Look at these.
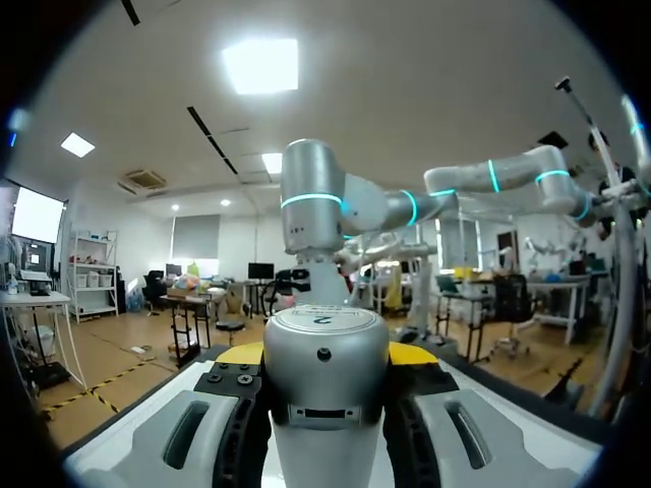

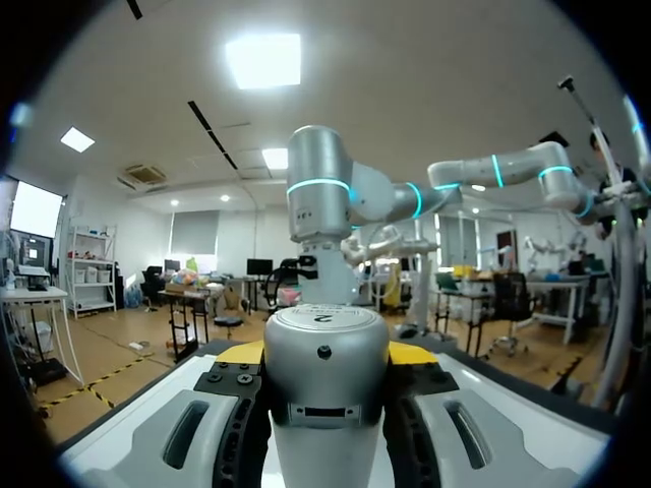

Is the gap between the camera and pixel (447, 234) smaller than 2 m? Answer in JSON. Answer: {"result": false}
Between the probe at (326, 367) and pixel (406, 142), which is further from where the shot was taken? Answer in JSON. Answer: {"result": "pixel (406, 142)"}
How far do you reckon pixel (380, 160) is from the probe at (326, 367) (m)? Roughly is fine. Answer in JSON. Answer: {"result_m": 3.5}
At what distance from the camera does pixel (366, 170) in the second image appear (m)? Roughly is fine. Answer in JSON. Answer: {"result_m": 0.4}
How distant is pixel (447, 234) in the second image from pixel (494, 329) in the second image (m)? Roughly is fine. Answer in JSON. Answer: {"result_m": 2.4}
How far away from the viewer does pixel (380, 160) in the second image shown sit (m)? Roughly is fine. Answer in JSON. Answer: {"result_m": 3.1}
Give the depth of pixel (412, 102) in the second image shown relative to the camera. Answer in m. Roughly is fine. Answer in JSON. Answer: {"result_m": 1.7}
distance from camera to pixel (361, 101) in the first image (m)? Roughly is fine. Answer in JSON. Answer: {"result_m": 1.8}
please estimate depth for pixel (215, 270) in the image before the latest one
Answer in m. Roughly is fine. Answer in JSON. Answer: {"result_m": 4.4}
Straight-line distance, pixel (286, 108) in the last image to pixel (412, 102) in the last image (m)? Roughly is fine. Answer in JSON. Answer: {"result_m": 1.3}
